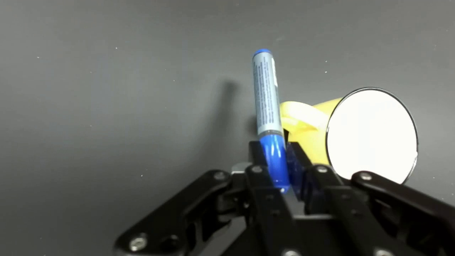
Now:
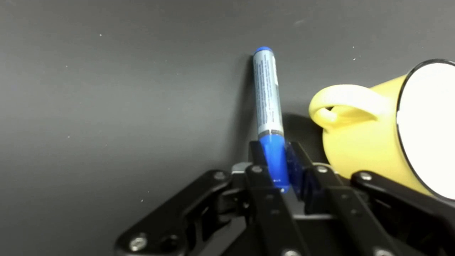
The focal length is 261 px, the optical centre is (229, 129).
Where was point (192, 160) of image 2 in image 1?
[179, 150]
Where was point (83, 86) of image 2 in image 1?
[100, 90]
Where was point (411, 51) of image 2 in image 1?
[378, 67]
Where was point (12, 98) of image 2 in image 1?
[50, 97]
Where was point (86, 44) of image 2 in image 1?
[104, 57]
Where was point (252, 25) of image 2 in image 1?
[237, 43]
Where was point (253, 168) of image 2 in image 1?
on the gripper
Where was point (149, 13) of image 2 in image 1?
[153, 33]
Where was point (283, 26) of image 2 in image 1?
[263, 44]
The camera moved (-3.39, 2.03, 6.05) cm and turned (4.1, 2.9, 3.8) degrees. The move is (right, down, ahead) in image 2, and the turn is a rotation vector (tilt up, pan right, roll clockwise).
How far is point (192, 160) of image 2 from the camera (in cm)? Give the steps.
Same point in image 1: (179, 150)
Lens distortion: small
Corrected for the turn = (179, 150) rotated by (-4.1, -2.9, -3.8) degrees = (167, 173)
Shift in x = 167 - 192 = -25 px
Pixels from centre = 167 - 229 = -62 px
Depth = (focal length * move right - pixels from centre * move ahead) / shift = (261 * (-3.39) - (-62) * 6.05) / (-25) = (-884.79 - (-375.1)) / (-25) = -509.69 / (-25) = 20.4 cm
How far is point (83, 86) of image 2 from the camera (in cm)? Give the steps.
Same point in image 1: (100, 90)
Lens distortion: small
Corrected for the turn = (100, 90) rotated by (-4.1, -2.9, -3.8) degrees = (82, 117)
Shift in y = 117 - 86 = 31 px
Pixels from centre = 117 - 129 = -12 px
Depth = (focal length * move down - pixels from centre * move ahead) / shift = (261 * 2.03 - (-12) * 6.05) / 31 = (529.83 - (-72.6)) / 31 = 602.43 / 31 = 19.4 cm
